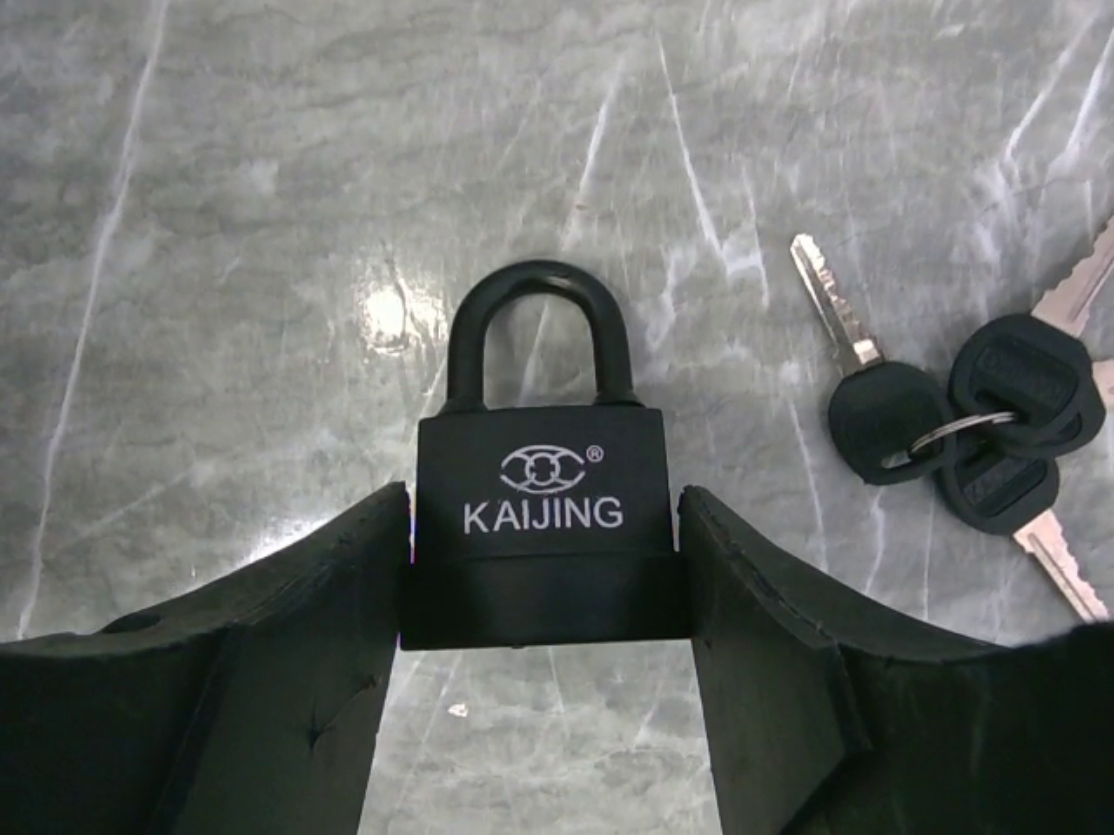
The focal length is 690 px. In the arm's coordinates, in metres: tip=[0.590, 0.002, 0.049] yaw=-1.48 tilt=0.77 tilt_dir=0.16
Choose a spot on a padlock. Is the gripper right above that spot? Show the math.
Padlock: pixel (543, 512)
Spot straight below the gripper: (545, 498)
Error right in the picture ~ 0.002 m
Error up in the picture ~ 0.001 m
Picture right, in the arm's axes = (cos(yaw), sin(yaw)) = (cos(-1.48), sin(-1.48)) = (0.091, -0.996)
Picture up, in the arm's axes = (-sin(yaw), cos(yaw)) = (0.996, 0.091)
Move = error right * picture right + error up * picture up = 0.002 * (0.091, -0.996) + 0.001 * (0.996, 0.091) = (0.001, -0.002) m
New position = tip + move = (0.590, 0.002) + (0.001, -0.002) = (0.591, 0.000) m
Length of the move = sqrt(0.001**2 + (-0.002)**2) = 0.002 m
Lined up (within 0.02 m)? 0.002 < 0.02, so yes
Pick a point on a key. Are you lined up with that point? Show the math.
Key: pixel (883, 404)
Spot straight below the gripper: (545, 498)
Error right in the picture ~ 0.079 m
Error up in the picture ~ 0.018 m
Picture right, in the arm's axes = (cos(yaw), sin(yaw)) = (cos(-1.48), sin(-1.48)) = (0.091, -0.996)
Picture up, in the arm's axes = (-sin(yaw), cos(yaw)) = (0.996, 0.091)
Move = error right * picture right + error up * picture up = 0.079 * (0.091, -0.996) + 0.018 * (0.996, 0.091) = (0.025, -0.077) m
New position = tip + move = (0.590, 0.002) + (0.025, -0.077) = (0.615, -0.075) m
Length of the move = sqrt(0.025**2 + (-0.077)**2) = 0.081 m
Lined up (within 0.02 m)? 0.081 >= 0.02, so no
